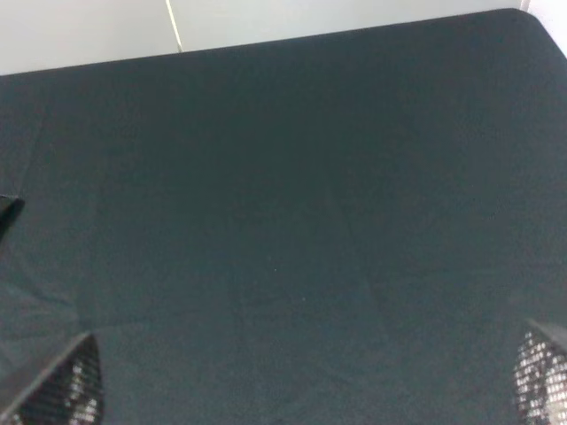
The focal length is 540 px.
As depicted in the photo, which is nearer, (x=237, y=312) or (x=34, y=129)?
(x=237, y=312)

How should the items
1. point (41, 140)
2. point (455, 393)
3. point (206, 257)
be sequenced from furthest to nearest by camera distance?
point (41, 140) > point (206, 257) > point (455, 393)

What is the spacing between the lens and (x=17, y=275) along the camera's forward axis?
470 millimetres

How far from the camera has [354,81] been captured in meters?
0.62

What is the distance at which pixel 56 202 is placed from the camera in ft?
1.72

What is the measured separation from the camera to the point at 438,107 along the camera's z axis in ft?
1.90

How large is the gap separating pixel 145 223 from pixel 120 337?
116 millimetres

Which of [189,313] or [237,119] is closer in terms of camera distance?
[189,313]

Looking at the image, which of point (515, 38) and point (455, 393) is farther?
point (515, 38)

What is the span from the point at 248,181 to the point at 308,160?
0.06 metres

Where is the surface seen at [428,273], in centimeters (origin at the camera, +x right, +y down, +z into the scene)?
(11.7, 4.9, 44.4)

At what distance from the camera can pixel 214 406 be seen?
15.07 inches

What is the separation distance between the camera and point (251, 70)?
0.65 metres

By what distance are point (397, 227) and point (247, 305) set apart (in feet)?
0.49

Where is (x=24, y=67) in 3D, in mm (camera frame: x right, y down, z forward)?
(-324, -181, 676)

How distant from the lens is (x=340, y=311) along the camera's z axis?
0.43 metres

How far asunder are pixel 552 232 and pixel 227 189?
0.958 feet

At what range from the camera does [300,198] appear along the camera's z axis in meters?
0.51

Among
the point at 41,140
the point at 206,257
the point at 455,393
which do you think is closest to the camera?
the point at 455,393

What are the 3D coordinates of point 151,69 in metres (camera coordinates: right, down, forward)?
(-0.162, -0.175, 0.661)

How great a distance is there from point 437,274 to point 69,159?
1.256ft

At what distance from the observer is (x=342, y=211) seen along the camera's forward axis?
0.49 meters

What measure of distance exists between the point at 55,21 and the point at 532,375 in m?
0.67
